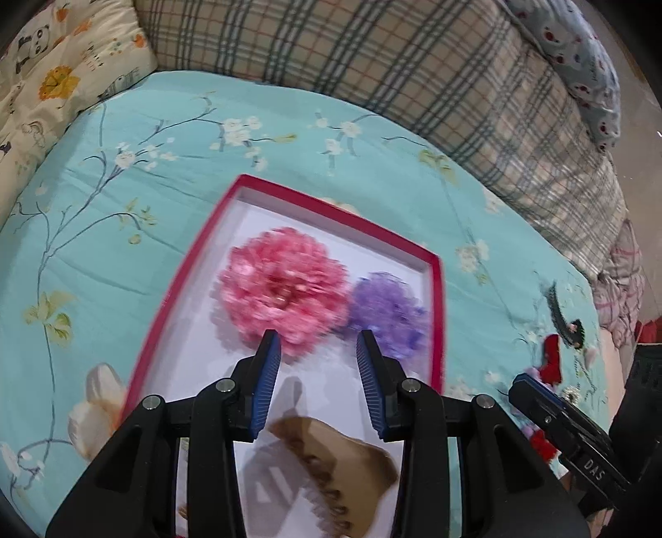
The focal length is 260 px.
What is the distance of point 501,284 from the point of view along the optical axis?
30.5 cm

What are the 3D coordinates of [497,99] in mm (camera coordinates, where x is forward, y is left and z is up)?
(251, -275, 263)

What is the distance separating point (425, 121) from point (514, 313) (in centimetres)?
31.4

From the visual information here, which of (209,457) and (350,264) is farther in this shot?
(350,264)

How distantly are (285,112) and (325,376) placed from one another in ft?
0.959

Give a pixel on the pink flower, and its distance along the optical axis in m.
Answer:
[284, 290], 0.162 m

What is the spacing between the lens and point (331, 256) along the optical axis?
22.9 cm

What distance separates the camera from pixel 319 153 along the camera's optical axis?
0.865 ft

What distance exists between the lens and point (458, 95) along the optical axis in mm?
261

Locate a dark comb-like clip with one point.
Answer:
(557, 320)

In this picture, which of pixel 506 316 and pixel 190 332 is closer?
pixel 190 332

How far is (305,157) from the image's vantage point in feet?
0.839

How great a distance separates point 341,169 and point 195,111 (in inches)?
7.49

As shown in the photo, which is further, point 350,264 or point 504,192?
point 504,192

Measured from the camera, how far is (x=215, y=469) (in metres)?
0.044

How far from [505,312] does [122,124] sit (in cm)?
55.8

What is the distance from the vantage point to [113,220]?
172 millimetres

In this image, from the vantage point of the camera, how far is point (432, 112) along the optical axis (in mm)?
295

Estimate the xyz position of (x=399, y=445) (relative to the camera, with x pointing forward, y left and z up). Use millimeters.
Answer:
(166, -66, -142)
